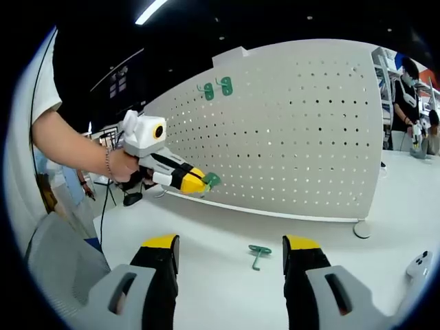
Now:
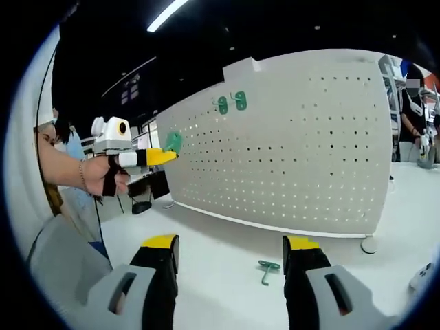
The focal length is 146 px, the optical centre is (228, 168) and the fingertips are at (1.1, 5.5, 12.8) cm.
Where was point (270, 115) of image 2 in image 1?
[257, 99]
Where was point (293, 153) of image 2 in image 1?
[281, 136]
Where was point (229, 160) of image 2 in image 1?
[217, 145]
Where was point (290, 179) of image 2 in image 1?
[278, 162]
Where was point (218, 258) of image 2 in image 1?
[210, 245]
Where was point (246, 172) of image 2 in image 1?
[233, 156]
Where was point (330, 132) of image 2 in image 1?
[318, 115]
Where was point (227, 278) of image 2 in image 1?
[219, 264]
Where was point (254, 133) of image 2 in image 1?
[241, 117]
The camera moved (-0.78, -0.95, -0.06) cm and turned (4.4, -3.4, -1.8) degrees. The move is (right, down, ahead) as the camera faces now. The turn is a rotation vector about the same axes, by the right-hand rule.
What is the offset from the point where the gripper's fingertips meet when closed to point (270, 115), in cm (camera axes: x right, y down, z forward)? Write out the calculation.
In image 1: (257, 99)
Lens distortion: small
Corrected for the turn = (257, 99) rotated by (-4.4, 3.4, 1.8) degrees = (267, 112)
Parallax in x = 267 − 270 = -3 px, too small to triangulate
Estimated depth ≈ 27.3 cm
Right of the camera ≈ 8.6 cm
Down from the camera ≈ -10.9 cm
Offset = (right, down, depth) − fingertips = (8.6, -10.9, 27.3) − (1.1, 5.5, 12.8) = (7.5, -16.4, 14.5) cm
Between the fingers? no
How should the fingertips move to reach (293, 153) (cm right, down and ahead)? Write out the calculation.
In image 1: (281, 136)
Lens distortion: small
Corrected for the turn = (281, 136) rotated by (-4.4, 3.4, 1.8) degrees = (291, 149)
Parallax in y = 149 − 153 = -4 px, too small to triangulate
Estimated depth ≈ 26.8 cm
Right of the camera ≈ 12.9 cm
Down from the camera ≈ -3.0 cm
Offset = (right, down, depth) − fingertips = (12.9, -3.0, 26.8) − (1.1, 5.5, 12.8) = (11.8, -8.5, 14.0) cm
Between the fingers? no
